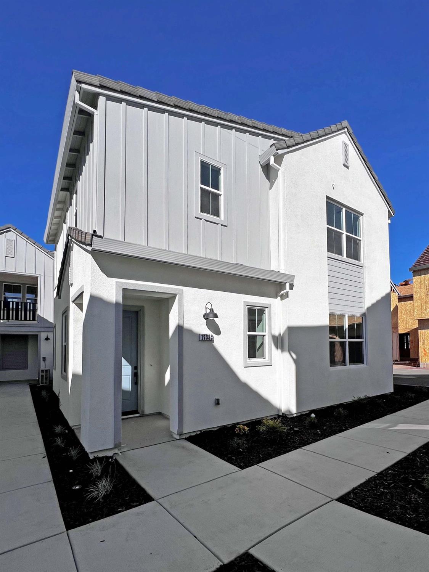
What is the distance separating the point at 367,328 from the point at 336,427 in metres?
4.26

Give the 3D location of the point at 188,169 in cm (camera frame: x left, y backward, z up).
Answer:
(55, -696, 241)

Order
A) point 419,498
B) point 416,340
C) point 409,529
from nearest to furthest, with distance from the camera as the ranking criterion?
1. point 409,529
2. point 419,498
3. point 416,340

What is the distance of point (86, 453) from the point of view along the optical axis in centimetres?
545

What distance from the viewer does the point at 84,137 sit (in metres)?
7.14

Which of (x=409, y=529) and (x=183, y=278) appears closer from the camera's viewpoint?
(x=409, y=529)

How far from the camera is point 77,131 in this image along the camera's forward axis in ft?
23.0

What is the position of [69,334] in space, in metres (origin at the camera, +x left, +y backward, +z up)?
(3.25, -7.51, -1.08)

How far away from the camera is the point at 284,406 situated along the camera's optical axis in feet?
26.0

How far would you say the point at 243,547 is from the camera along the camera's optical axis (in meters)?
3.10

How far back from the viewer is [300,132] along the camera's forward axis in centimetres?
954

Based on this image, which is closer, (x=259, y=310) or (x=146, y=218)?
(x=146, y=218)

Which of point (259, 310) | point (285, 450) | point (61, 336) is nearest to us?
point (285, 450)

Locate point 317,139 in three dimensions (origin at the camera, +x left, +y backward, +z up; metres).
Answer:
(-2.87, -9.30, 4.06)

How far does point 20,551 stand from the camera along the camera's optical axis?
3090mm

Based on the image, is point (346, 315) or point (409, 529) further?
point (346, 315)

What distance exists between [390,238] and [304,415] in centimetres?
808

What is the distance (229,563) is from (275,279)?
572cm

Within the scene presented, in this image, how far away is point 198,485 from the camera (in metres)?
4.39

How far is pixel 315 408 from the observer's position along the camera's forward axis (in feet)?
27.7

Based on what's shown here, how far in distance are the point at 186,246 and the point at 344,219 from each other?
576 centimetres

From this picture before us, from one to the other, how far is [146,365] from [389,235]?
943cm

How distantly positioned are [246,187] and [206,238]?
1.83 meters
